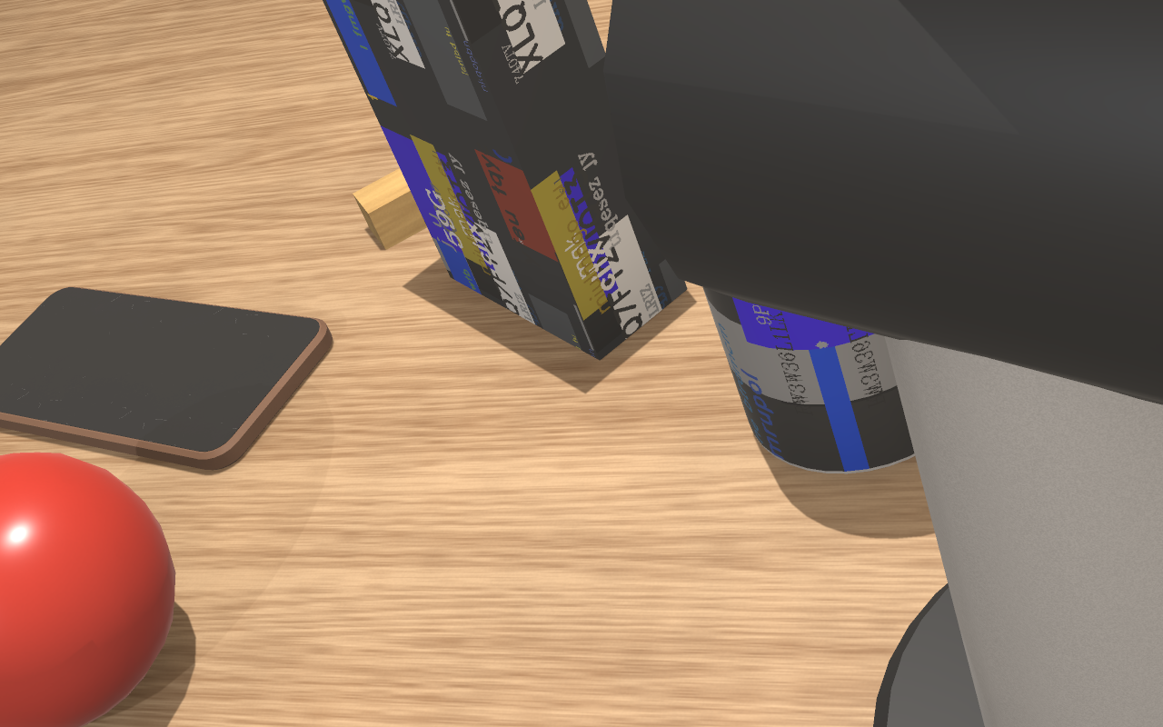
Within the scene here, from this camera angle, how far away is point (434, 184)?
54.2cm

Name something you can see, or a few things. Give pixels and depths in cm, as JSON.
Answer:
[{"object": "phone", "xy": [154, 373], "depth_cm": 58.6}]

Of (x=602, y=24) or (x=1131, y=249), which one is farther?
(x=602, y=24)

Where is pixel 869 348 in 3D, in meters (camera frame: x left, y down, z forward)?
(-0.073, -0.004, 0.423)

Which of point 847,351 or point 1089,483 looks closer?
point 1089,483

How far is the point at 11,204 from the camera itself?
0.737 metres

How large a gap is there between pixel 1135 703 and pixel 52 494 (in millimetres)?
289

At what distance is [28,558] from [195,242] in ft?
0.818

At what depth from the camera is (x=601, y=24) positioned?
2.269ft

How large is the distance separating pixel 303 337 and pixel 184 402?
46 mm

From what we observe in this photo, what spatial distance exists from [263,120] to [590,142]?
10.72 inches

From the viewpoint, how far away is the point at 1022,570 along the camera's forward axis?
269 millimetres

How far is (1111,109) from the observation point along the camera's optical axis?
189 mm

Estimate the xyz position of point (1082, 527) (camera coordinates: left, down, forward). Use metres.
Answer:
(-0.077, 0.025, 0.255)

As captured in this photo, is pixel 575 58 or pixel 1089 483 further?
pixel 575 58

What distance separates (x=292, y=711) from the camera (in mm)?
456

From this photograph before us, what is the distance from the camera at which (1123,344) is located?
0.679ft

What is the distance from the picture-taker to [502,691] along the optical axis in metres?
0.438
